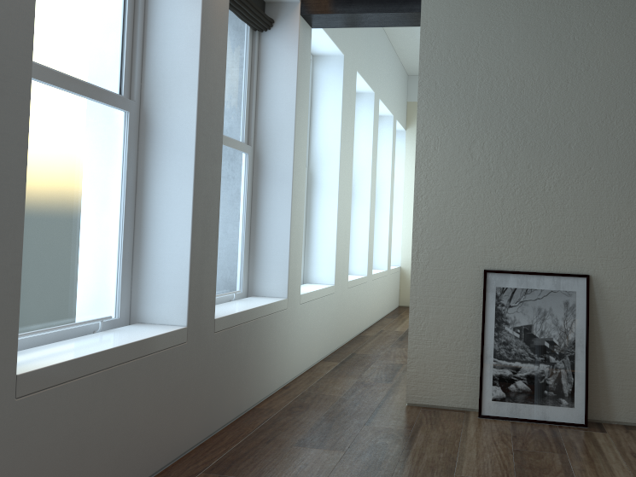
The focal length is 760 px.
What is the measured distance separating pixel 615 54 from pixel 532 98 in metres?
0.62

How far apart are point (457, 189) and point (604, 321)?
1329 millimetres

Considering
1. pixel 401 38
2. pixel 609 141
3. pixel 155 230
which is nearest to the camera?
pixel 155 230

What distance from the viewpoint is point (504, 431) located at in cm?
477

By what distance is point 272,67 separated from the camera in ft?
19.4

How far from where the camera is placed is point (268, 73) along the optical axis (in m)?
5.93

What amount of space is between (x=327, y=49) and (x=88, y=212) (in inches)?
171

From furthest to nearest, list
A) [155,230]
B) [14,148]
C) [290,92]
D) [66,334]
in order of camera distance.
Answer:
[290,92] > [155,230] > [66,334] > [14,148]

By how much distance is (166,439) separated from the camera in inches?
149

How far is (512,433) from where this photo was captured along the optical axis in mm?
4735

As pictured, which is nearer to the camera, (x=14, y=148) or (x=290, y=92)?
(x=14, y=148)

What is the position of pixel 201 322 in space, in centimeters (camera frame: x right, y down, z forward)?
(-64, 46, 416)

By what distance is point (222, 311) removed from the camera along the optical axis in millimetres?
4796

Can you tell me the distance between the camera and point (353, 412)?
16.8 ft

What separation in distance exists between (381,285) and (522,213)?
5631mm

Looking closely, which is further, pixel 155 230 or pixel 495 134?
pixel 495 134

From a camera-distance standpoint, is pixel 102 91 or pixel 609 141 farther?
pixel 609 141

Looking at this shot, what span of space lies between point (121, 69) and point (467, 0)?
2.62m

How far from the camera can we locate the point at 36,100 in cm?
315

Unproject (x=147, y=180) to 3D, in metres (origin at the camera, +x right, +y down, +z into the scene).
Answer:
(-0.91, -0.31, 4.03)

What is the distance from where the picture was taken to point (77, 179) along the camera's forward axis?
3.49 m

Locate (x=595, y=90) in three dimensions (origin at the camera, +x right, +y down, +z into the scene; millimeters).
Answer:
(1892, -1012, 5102)

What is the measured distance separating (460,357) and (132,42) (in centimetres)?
302
